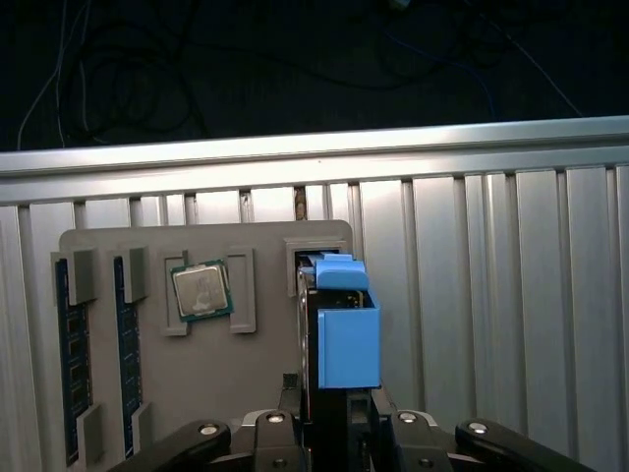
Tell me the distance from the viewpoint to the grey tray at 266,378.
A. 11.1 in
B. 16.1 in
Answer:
A. 11.1 in
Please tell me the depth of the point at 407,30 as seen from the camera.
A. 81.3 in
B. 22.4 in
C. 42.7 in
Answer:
C. 42.7 in
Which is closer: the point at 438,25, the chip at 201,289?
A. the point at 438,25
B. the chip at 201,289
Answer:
B. the chip at 201,289
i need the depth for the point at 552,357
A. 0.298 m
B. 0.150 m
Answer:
A. 0.298 m
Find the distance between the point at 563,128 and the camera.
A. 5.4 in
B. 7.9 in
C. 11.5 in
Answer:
C. 11.5 in
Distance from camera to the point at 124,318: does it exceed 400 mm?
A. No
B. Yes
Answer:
A. No
